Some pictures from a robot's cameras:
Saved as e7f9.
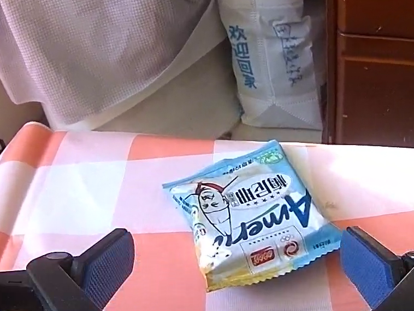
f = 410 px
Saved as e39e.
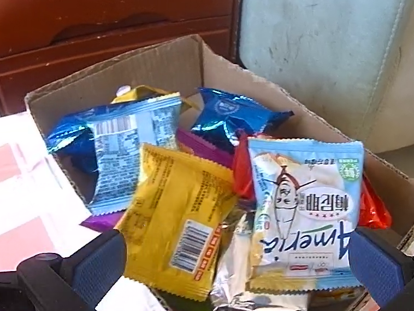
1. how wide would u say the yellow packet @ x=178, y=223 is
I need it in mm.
60 millimetres
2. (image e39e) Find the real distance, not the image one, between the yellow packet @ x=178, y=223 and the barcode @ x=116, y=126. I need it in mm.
85 millimetres
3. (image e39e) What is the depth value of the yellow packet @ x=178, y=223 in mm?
222 millimetres
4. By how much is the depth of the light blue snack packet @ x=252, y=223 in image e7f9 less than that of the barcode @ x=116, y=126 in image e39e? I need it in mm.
76 millimetres
